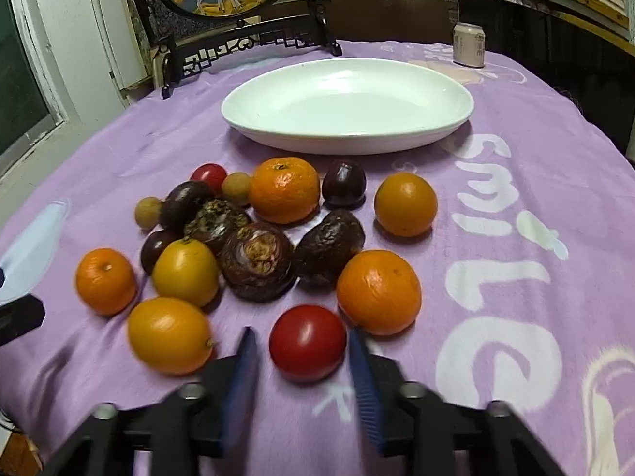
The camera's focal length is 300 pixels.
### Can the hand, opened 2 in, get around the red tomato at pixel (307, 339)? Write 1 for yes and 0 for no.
1

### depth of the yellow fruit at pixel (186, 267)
5.3 in

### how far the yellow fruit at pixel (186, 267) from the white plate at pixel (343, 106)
9.8 in

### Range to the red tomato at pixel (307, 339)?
4.2 in

